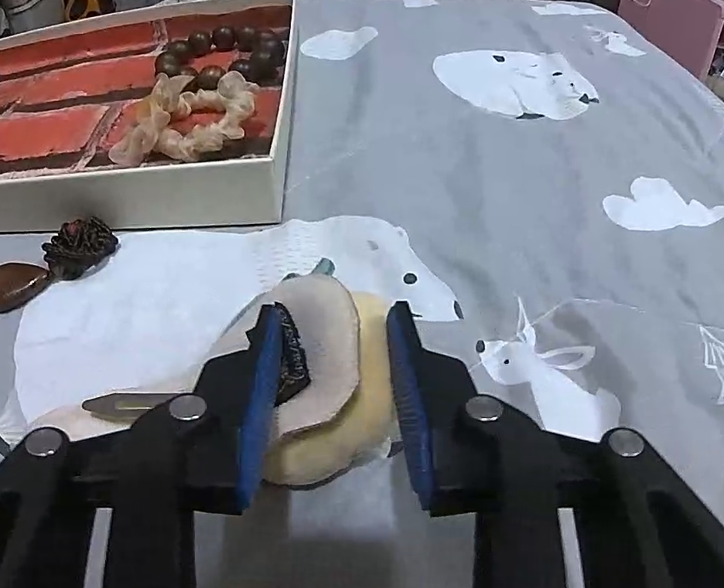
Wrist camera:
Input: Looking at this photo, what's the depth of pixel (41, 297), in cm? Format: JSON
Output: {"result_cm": 17.3}
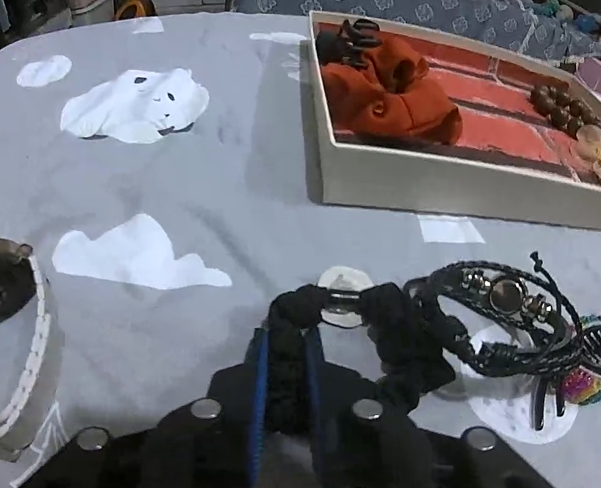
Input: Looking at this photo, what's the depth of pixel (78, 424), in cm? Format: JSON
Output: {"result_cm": 9.7}
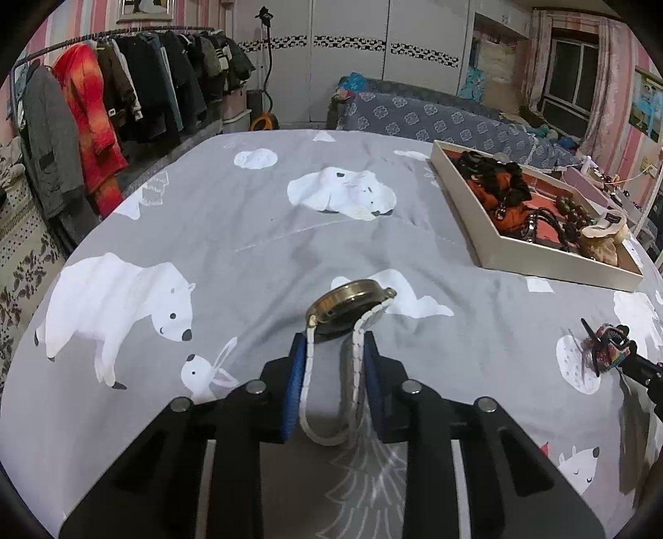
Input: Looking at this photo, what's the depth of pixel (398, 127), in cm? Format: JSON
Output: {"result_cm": 123.1}
